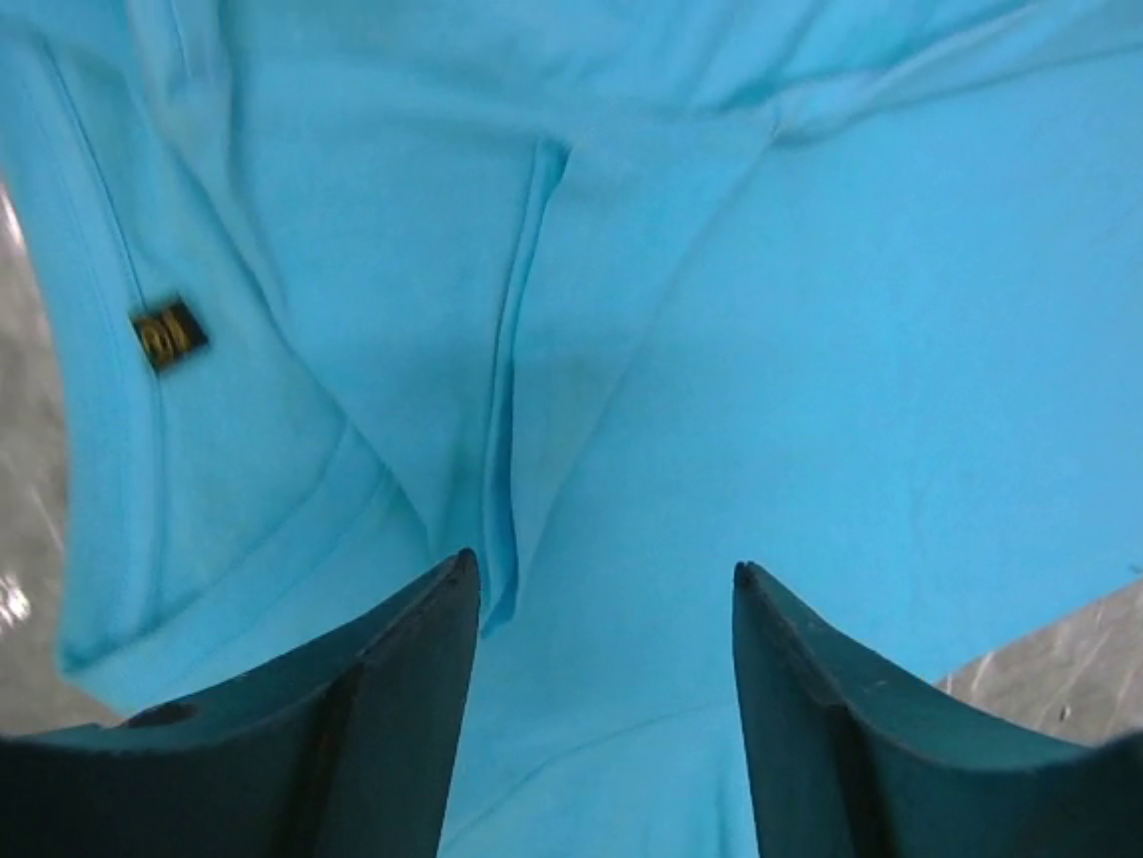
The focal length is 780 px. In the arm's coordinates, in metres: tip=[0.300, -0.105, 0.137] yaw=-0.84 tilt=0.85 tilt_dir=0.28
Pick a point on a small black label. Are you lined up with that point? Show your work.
Small black label: pixel (170, 334)
Where the gripper would land, going straight down: (459, 491)
Error right in the image: about -0.079 m
Error up in the image: about 0.048 m
Image right, in the arm's axes = (cos(yaw), sin(yaw)) = (cos(-0.84), sin(-0.84)) = (0.667, -0.745)
Image up, in the arm's axes = (-sin(yaw), cos(yaw)) = (0.745, 0.667)
Move = error right * image right + error up * image up = -0.079 * (0.667, -0.745) + 0.048 * (0.745, 0.667) = (-0.017, 0.091) m
Target = tip + move = (0.300, -0.105) + (-0.017, 0.091) = (0.283, -0.014) m
Distance to move = sqrt((-0.017)^2 + 0.091^2) = 0.093 m
Lined up (within 0.02 m)? 0.093 >= 0.02, so no
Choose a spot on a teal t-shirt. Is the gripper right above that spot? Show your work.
Teal t-shirt: pixel (874, 300)
Where the gripper would land, going straight down: (459, 491)
Error right in the image: about 0.170 m
Error up in the image: about 0.068 m
Image right, in the arm's axes = (cos(yaw), sin(yaw)) = (cos(-0.84), sin(-0.84)) = (0.667, -0.745)
Image up, in the arm's axes = (-sin(yaw), cos(yaw)) = (0.745, 0.667)
Move = error right * image right + error up * image up = 0.170 * (0.667, -0.745) + 0.068 * (0.745, 0.667) = (0.164, -0.081) m
Target = tip + move = (0.300, -0.105) + (0.164, -0.081) = (0.464, -0.186) m
Distance to move = sqrt(0.164^2 + (-0.081)^2) = 0.183 m
Lined up (within 0.02 m)? 0.183 >= 0.02, so no
